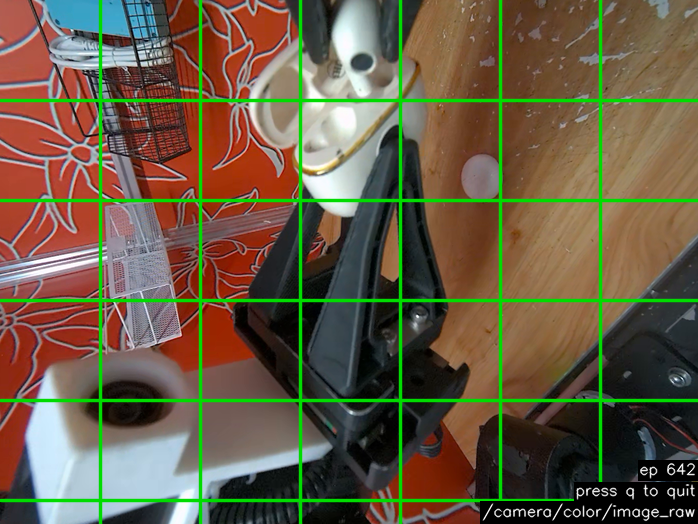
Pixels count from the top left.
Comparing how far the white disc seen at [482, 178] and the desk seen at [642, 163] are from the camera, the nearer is the desk.
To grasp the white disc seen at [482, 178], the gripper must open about 4.5 centimetres.
